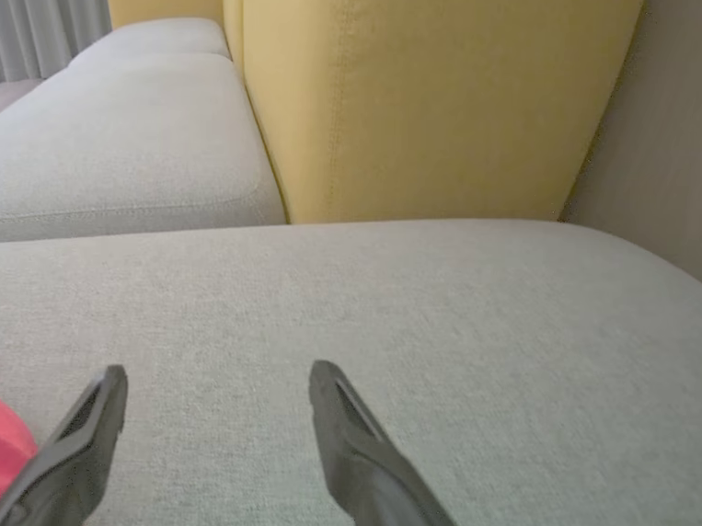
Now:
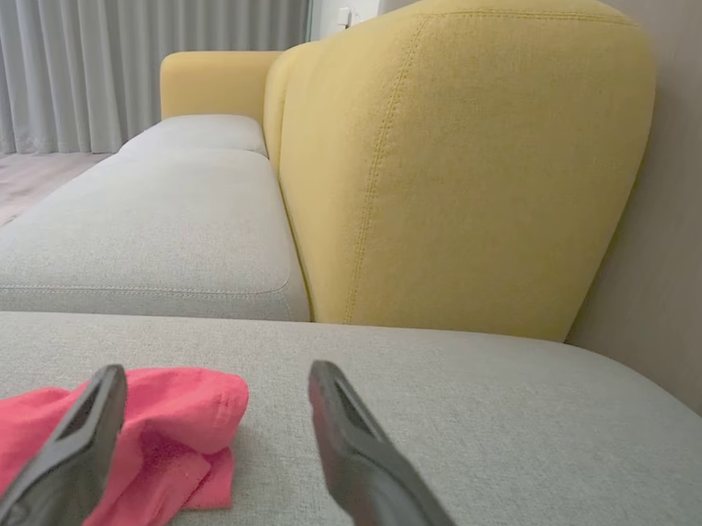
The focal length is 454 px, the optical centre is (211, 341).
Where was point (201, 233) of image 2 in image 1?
[159, 142]
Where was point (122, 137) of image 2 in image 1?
[72, 55]
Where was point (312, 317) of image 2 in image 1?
[287, 219]
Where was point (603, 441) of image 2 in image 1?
[608, 316]
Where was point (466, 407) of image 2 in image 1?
[458, 294]
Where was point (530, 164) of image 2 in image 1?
[520, 14]
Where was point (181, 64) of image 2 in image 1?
out of view
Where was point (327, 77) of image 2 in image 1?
out of view
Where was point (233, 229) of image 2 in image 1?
[195, 135]
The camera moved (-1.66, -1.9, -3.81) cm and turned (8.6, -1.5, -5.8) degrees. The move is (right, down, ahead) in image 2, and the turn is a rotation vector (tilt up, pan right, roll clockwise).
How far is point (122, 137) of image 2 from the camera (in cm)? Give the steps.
Same point in image 1: (72, 55)
Lens distortion: small
Without the rotation = (72, 55) rotated by (-8.6, 1.5, 5.8) degrees = (119, 133)
Disparity in y = 133 − 137 = -4 px, too small to triangulate
Depth by eye ≈ 361.8 cm
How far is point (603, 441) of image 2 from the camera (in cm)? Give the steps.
Same point in image 1: (608, 316)
Lens distortion: too large to triangulate
Depth by eye ≈ 31.3 cm
